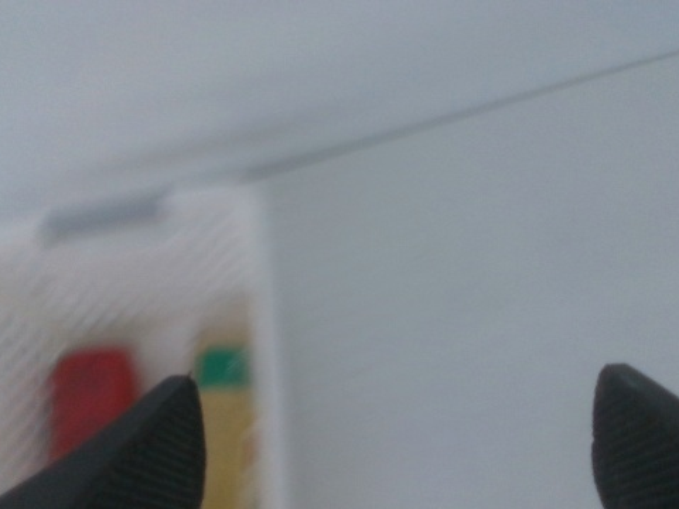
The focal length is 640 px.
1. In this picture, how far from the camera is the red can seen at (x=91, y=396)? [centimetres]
Approximately 44.2 cm
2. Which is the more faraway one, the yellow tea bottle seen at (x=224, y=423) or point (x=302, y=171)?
Point (x=302, y=171)
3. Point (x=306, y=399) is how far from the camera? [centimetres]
Approximately 46.3 cm
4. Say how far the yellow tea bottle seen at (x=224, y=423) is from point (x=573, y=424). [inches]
Approximately 9.4 in
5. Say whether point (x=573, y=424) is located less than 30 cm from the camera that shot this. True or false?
False
